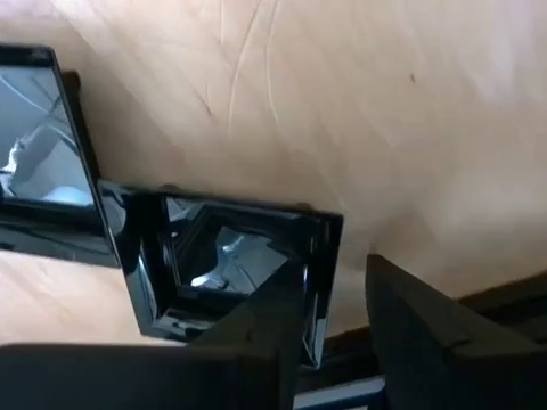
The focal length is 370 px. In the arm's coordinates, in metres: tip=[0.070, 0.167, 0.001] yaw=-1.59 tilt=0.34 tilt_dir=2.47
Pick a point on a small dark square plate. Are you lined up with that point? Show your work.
Small dark square plate: pixel (14, 170)
Spot straight below the gripper: (331, 271)
Gap right in the picture ≈ -0.099 m
Gap up in the picture ≈ 0.022 m
Picture right, in the arm's axes = (cos(yaw), sin(yaw)) = (cos(-1.59), sin(-1.59)) = (-0.019, -1.000)
Picture up, in the arm's axes = (-sin(yaw), cos(yaw)) = (1.000, -0.019)
Move = gap right × picture right + gap up × picture up = -0.099 × (-0.019, -1.000) + 0.022 × (1.000, -0.019) = (0.024, 0.099) m
New position = tip + move = (0.070, 0.167) + (0.024, 0.099) = (0.094, 0.266) m
Length of the move = √(0.024² + 0.099²) = 0.102 m
Lined up (within 0.02 m)? 0.102 ≥ 0.02, so no
